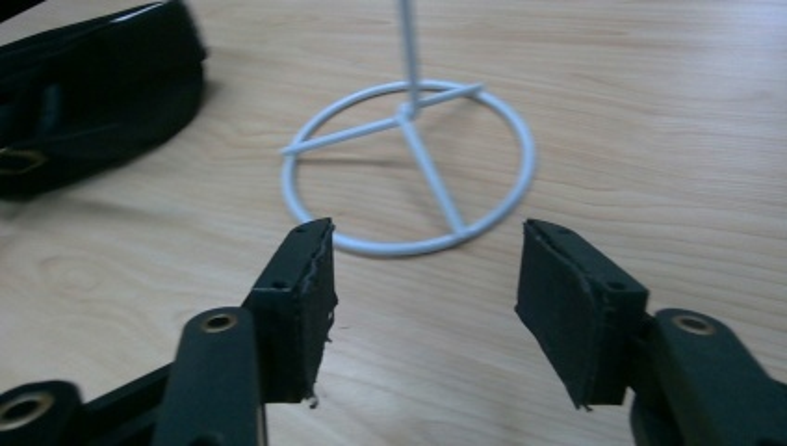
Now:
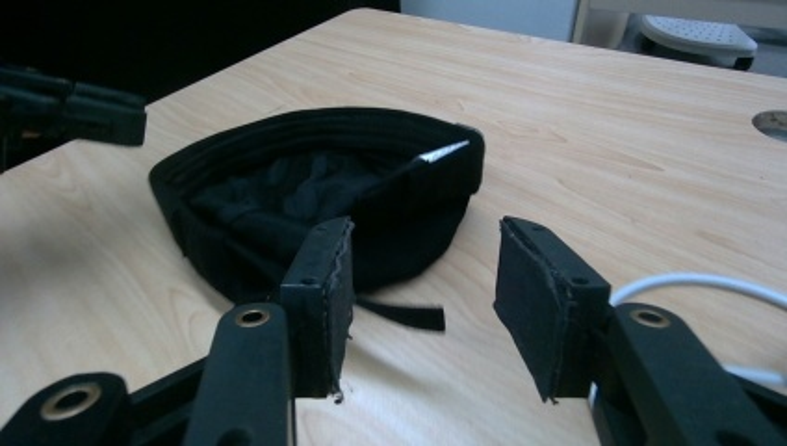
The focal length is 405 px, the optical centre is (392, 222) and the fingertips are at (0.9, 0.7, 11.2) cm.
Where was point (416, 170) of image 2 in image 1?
[102, 29]
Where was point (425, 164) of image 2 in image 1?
[112, 24]
